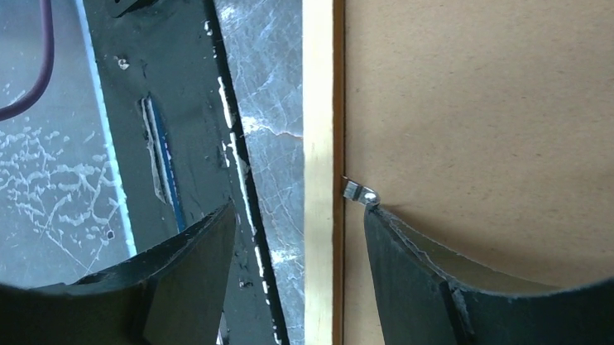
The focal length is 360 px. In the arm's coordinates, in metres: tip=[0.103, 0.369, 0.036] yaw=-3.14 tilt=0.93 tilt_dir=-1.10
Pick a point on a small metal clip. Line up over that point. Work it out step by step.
Small metal clip: pixel (362, 194)
Where the gripper would land: (316, 206)
Offset right in the picture ≈ 0.019 m
Offset up in the picture ≈ 0.005 m
Picture right, in the arm's axes = (cos(yaw), sin(yaw)) = (cos(-3.14), sin(-3.14)) = (-1.000, -0.002)
Picture up, in the arm's axes = (-sin(yaw), cos(yaw)) = (0.002, -1.000)
Move = offset right × picture right + offset up × picture up = 0.019 × (-1.000, -0.002) + 0.005 × (0.002, -1.000) = (-0.019, -0.005) m
Target = tip + move = (0.103, 0.369) + (-0.019, -0.005) = (0.084, 0.364) m
Length of the move = √((-0.019)² + (-0.005)²) = 0.01965 m
Lined up before the move (within 0.02 m)? 0.01965 < 0.02, so yes
